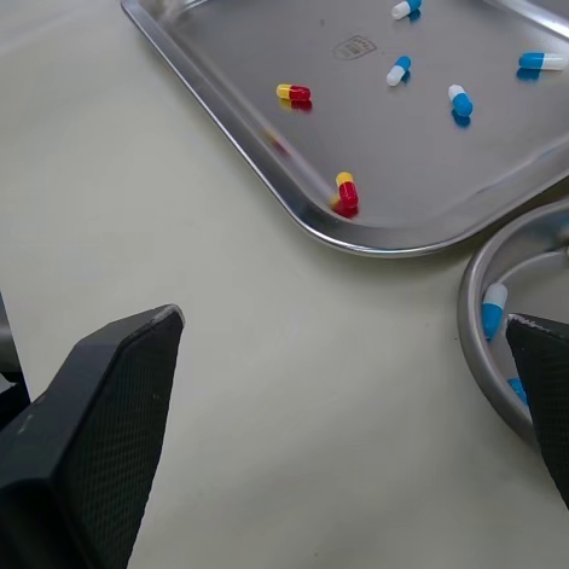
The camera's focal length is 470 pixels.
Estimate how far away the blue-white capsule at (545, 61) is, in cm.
22.1
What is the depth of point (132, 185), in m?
0.238
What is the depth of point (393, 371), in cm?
16.4
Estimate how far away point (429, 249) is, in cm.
15.6
